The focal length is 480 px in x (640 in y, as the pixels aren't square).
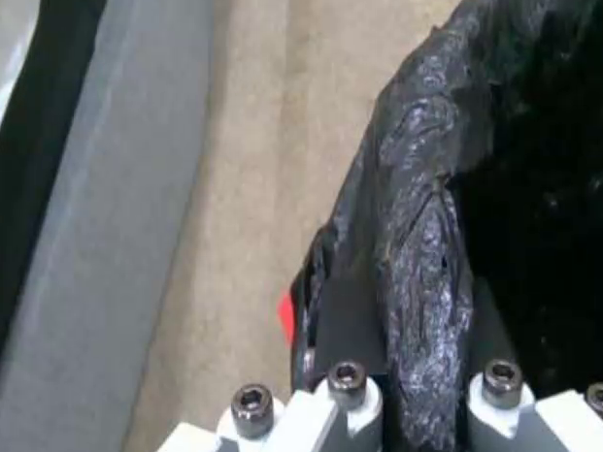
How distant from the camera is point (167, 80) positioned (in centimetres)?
66.2

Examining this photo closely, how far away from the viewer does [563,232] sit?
18.3 centimetres

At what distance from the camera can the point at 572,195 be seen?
177mm

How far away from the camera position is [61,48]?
1.709 ft

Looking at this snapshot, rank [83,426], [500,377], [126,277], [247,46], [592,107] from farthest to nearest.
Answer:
[247,46] > [126,277] > [83,426] > [592,107] > [500,377]

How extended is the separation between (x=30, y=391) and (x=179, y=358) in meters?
0.173

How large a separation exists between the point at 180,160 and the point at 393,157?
580 mm

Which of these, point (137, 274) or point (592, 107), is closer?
point (592, 107)

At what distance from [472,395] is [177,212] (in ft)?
1.973

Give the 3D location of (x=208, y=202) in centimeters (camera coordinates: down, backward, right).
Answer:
(-2.3, -67.4, -12.5)

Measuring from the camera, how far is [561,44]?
5.60 inches

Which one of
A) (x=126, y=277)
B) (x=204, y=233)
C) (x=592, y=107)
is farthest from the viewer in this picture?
(x=204, y=233)

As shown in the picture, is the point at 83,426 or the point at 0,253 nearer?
the point at 0,253

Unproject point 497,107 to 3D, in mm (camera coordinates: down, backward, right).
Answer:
(-27, -141, 60)

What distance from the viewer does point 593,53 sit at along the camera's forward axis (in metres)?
0.148

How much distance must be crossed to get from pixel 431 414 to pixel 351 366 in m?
0.018

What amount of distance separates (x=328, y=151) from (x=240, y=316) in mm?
200

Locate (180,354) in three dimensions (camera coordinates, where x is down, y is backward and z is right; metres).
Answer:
(0.115, -0.579, -0.142)

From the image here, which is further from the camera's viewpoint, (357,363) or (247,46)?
(247,46)

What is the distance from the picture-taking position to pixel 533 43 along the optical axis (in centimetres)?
13.9

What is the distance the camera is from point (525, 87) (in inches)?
5.66

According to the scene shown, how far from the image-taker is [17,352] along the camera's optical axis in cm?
42.1
